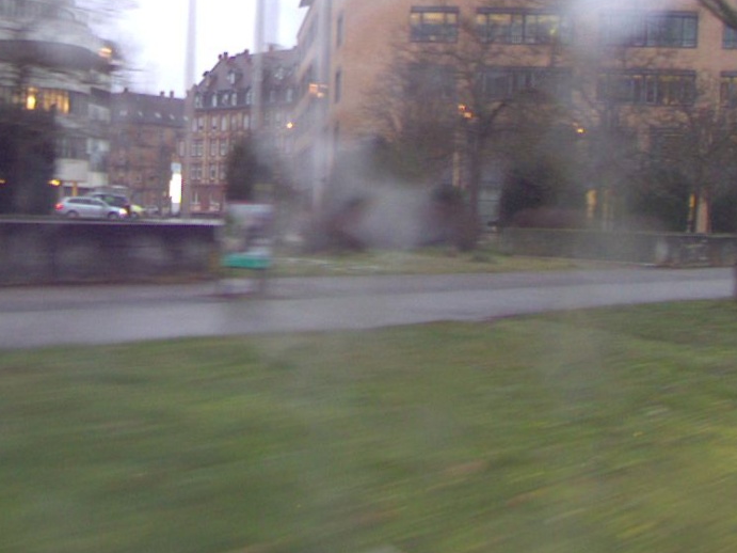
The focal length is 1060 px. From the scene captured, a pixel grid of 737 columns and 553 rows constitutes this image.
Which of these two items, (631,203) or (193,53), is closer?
(193,53)

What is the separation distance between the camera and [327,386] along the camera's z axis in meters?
7.65

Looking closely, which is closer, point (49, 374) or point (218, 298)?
point (49, 374)

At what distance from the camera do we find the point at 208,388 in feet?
23.5

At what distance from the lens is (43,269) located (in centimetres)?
1404

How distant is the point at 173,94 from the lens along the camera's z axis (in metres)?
22.8

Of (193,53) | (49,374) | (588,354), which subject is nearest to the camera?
(49,374)

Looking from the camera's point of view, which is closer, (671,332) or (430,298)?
(671,332)

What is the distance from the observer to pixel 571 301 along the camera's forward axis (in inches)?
634

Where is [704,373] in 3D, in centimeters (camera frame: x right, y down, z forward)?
(281, 79, 1011)

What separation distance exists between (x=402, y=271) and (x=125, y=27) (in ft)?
24.2

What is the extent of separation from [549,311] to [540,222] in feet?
73.4

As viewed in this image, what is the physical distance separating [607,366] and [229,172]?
59.8ft

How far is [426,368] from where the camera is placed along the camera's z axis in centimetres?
892

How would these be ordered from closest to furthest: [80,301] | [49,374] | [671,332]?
[49,374]
[80,301]
[671,332]

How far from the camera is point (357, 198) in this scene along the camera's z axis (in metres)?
29.3

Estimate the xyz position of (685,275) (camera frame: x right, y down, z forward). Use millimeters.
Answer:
(6542, -58, 24719)

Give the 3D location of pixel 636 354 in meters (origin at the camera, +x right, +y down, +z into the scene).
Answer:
(2.46, 0.71, 10.95)

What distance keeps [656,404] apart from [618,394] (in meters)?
0.35

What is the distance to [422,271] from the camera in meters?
20.7

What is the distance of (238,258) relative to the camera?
14336 mm

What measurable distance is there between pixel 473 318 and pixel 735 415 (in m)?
4.71

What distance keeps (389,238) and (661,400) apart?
22005 mm
